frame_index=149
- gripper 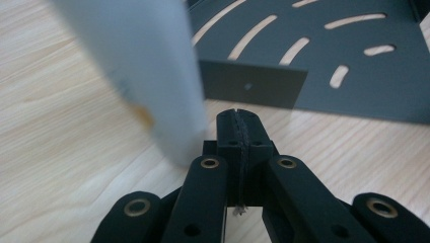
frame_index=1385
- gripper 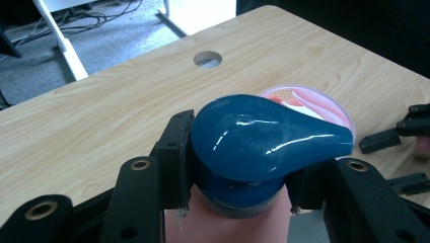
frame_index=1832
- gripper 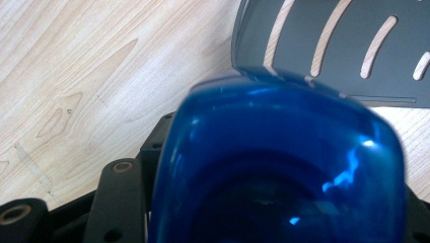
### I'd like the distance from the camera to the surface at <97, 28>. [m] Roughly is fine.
Approx. 0.20 metres

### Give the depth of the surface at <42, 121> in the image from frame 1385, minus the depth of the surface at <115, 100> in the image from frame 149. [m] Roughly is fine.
0.12 metres

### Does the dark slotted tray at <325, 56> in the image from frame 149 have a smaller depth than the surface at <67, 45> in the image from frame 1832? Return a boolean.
True

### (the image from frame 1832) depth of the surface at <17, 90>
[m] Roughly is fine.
Approx. 0.21 metres

